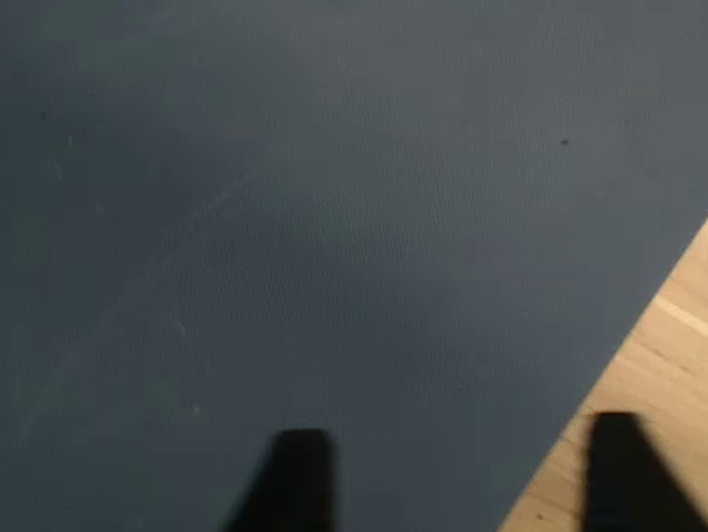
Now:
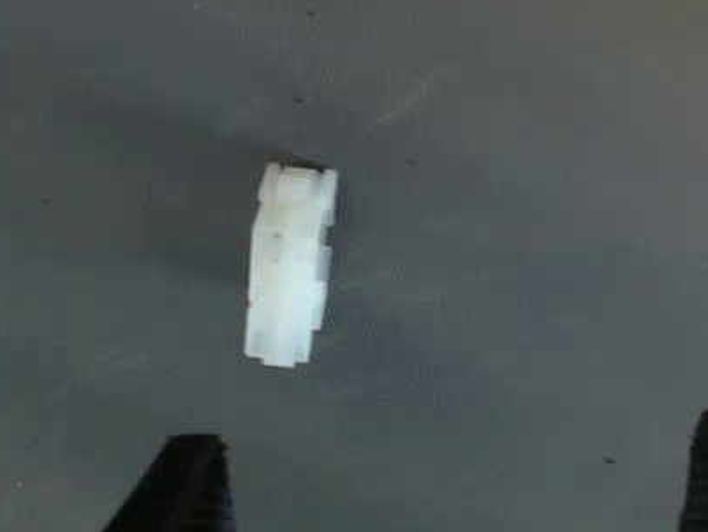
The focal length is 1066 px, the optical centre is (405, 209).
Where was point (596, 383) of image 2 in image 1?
[556, 68]
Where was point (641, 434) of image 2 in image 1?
[588, 117]
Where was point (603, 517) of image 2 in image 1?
[553, 194]
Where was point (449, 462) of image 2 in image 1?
[435, 136]
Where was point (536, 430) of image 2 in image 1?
[506, 109]
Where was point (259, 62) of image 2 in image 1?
out of view
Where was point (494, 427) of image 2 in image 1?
[473, 104]
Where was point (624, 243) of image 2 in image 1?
out of view
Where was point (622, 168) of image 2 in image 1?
out of view
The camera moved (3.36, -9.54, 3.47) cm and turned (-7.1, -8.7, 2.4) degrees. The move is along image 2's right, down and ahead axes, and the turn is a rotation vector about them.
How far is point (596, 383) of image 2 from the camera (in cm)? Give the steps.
Match in image 1: (556, 68)
Lens distortion: small
With the camera's turn undone = (556, 68) rotated by (7.1, 8.7, -2.4) degrees = (723, -87)
Disparity in y = -87 - 383 = -470 px
Pixels from centre = -87 - 209 = -296 px
Depth = (focal length * move down - pixels from centre * move ahead) / disparity = (1066 * (-9.54) - (-296) * 3.47) / (-470) = (-10169.64 - (-1027.12)) / (-470) = -9142.52 / (-470) = 19.5 cm
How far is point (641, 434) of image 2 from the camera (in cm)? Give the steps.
Match in image 1: (588, 117)
Lens distortion: small
With the camera's turn undone = (588, 117) rotated by (7.1, 8.7, -2.4) degrees = (759, -36)
Disparity in y = -36 - 434 = -470 px
Pixels from centre = -36 - 209 = -245 px
Depth = (focal length * move down - pixels from centre * move ahead) / disparity = (1066 * (-9.54) - (-245) * 3.47) / (-470) = (-10169.64 - (-850.15)) / (-470) = -9319.49 / (-470) = 19.8 cm
